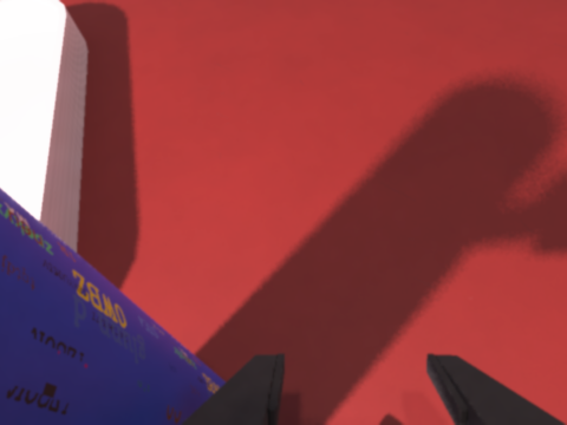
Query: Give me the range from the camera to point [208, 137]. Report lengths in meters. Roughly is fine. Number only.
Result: 0.23
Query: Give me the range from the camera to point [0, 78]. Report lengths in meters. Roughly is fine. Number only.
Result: 0.30
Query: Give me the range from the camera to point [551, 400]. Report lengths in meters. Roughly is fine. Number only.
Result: 0.13
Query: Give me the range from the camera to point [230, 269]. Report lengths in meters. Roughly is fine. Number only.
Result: 0.18
